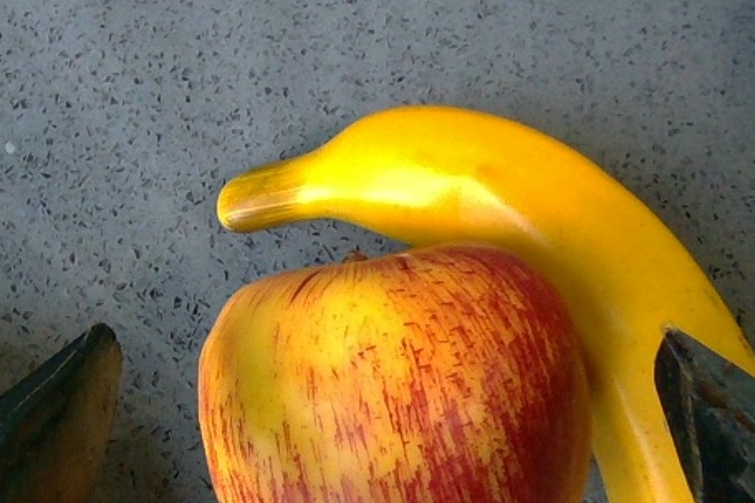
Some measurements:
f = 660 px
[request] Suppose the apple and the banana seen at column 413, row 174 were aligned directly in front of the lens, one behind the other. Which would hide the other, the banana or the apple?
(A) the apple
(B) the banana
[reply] A
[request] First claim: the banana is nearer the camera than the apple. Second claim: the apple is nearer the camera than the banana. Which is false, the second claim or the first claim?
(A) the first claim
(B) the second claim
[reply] A
